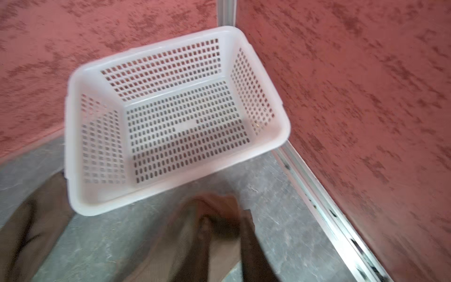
Prompt: How far apart sideways are the gripper tips and the white perforated basket at pixel x=70, y=122, and in what direction? (Unit: millimetres) Leave out the unit. Count right as positive.
Response: -248

Prompt: Along the gripper's pointing direction, how far is the fingertip plane from the white perforated basket at pixel x=70, y=122? (Unit: millimetres) Leave out the unit.
Response: 185

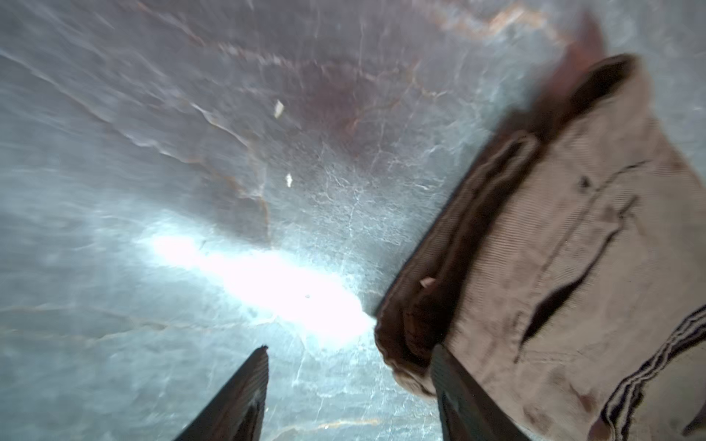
Prompt: How far apart sideways are the gripper tips and the trousers at pixel x=553, y=248, and in what direction? (Unit: millimetres) Leave out the unit. Use signs: + is right.
Response: 124

Prompt: Along the gripper's pointing direction, how far is the fingertip plane from the trousers at pixel x=553, y=248? (Unit: millimetres) Leave out the unit.
Response: 62

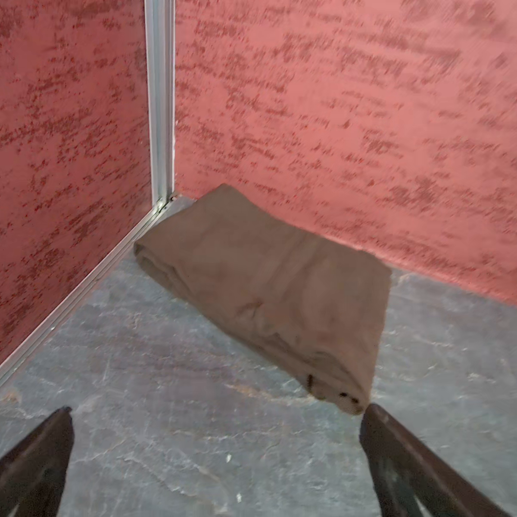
Prompt: How far apart sideways are the gripper tips and the trousers at pixel x=268, y=287, and in what direction? (Unit: millimetres) Leave out the unit. Use signs: + is right.
Response: 76

Prompt: Along the gripper's pointing direction, how far is the fingertip plane from the trousers at pixel x=268, y=287? (Unit: millimetres) Leave out the unit.
Response: 283

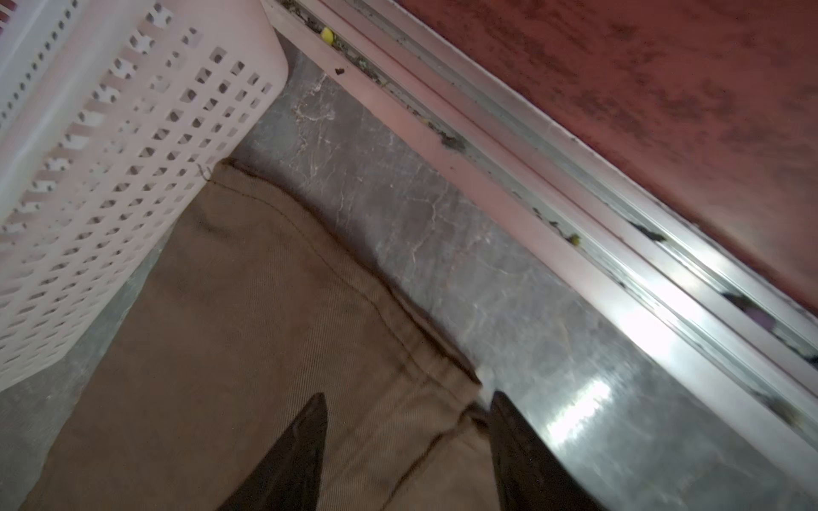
Prompt: How far apart sideways are the gripper tips and the aluminium rail at pixel x=575, y=208, and in what direction? (Unit: millimetres) Leave out the unit. Positive means right.
Response: 106

Prompt: Along the gripper's pointing direction, how far is the fingertip plane from the aluminium rail at pixel x=575, y=208? (Unit: millimetres) Leave out the unit.
Response: 102

